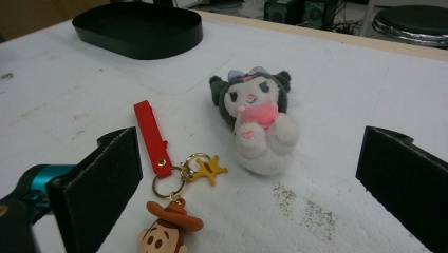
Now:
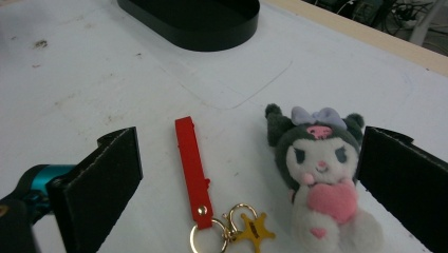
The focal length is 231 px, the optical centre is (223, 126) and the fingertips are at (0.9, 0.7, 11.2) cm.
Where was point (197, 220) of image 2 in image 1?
[157, 171]
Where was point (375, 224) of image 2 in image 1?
[291, 118]
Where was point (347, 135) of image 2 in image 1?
[268, 75]
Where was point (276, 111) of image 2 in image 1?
[217, 79]
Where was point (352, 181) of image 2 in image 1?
[276, 104]
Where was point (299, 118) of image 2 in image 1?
[232, 74]
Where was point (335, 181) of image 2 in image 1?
[261, 104]
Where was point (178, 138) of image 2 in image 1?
[136, 116]
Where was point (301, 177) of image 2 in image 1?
[236, 110]
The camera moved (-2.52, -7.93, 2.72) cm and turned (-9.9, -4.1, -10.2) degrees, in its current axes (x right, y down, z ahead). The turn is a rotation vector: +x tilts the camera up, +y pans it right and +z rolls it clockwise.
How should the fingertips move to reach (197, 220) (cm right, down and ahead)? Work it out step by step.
In image 1: (157, 171)
Lens distortion: small
With the camera's turn undone = (157, 171) rotated by (9.9, 4.1, 10.2) degrees = (172, 120)
Parallax in y = 120 - 220 = -100 px
Pixels from centre = 120 - 126 = -6 px
Depth = (focal length × move down - pixels from centre × move ahead) / parallax = (231 × (-7.93) - (-6) × 2.72) / (-100) = (-1831.83 - (-16.32)) / (-100) = -1815.51 / (-100) = 18.2 cm
Right of the camera = (x - centre x) × depth / focal length = (197 - 223) × 18.2 / 231 = -2.0 cm
Down from the camera = (y - centre y) × depth / focal length = (220 - 126) × 18.2 / 231 = 7.4 cm
From the fingertips = (right, down, depth) - fingertips = (-2.0, 7.4, 18.2) - (0.9, 0.7, 11.2) = (-2.9, 6.7, 7.0) cm
If I closed now, would that point be between the fingertips? no
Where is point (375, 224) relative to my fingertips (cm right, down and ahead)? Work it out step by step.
In image 1: (291, 118)
Lens distortion: small
With the camera's turn undone = (291, 118) rotated by (9.9, 4.1, 10.2) degrees = (315, 91)
Parallax in y = 91 - 224 = -133 px
Pixels from centre = 91 - 126 = -35 px
Depth = (focal length × move down - pixels from centre × move ahead) / parallax = (231 × (-7.93) - (-35) × 2.72) / (-133) = (-1831.83 - (-95.2)) / (-133) = -1736.63 / (-133) = 13.1 cm
Right of the camera ≈ 8.8 cm
Down from the camera ≈ 5.6 cm
From the fingertips = (right, down, depth) - fingertips = (8.8, 5.6, 13.1) - (0.9, 0.7, 11.2) = (7.9, 4.9, 1.9) cm
If I closed now, would that point be between the fingertips? no
